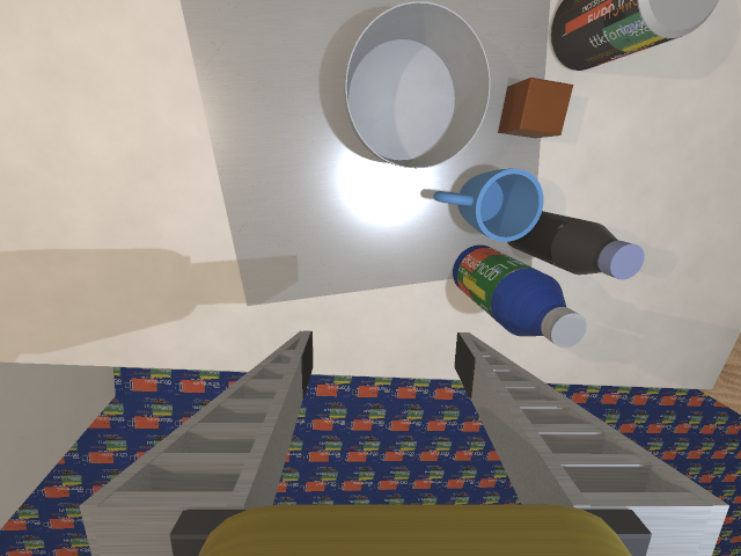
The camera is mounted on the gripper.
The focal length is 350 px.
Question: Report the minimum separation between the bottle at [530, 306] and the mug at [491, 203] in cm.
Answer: Around 2 cm

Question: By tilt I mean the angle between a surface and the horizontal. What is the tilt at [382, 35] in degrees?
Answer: Around 81°

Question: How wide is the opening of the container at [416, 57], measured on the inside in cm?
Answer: Around 12 cm

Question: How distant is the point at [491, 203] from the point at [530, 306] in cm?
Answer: Around 15 cm

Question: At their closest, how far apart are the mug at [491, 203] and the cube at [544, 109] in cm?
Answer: Around 4 cm

